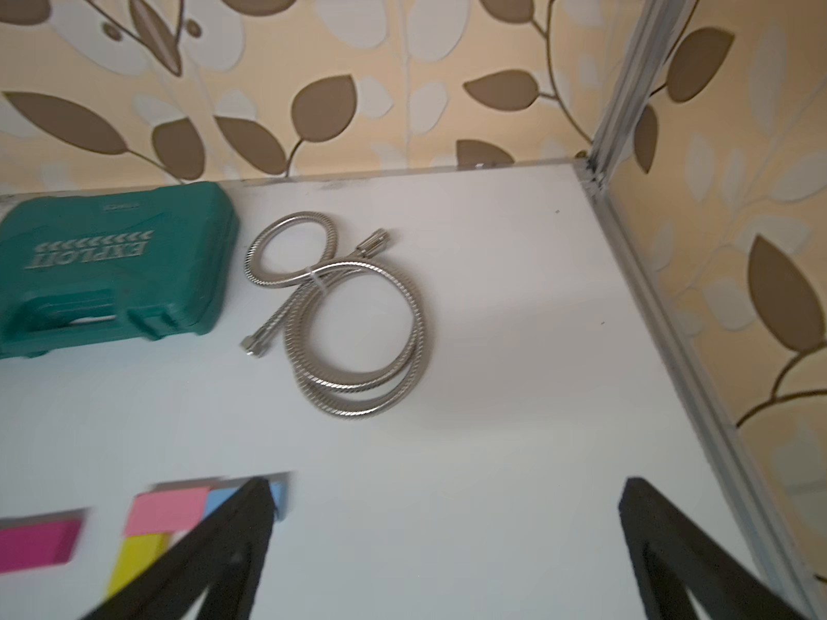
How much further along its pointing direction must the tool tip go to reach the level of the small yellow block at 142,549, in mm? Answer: Approx. 109 millimeters.
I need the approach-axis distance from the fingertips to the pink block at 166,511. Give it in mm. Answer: Approx. 127 millimeters.
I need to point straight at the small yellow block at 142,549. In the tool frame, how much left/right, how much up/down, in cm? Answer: Left: 24.7 centimeters, down: 20.9 centimeters.
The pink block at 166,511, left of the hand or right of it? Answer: Left.
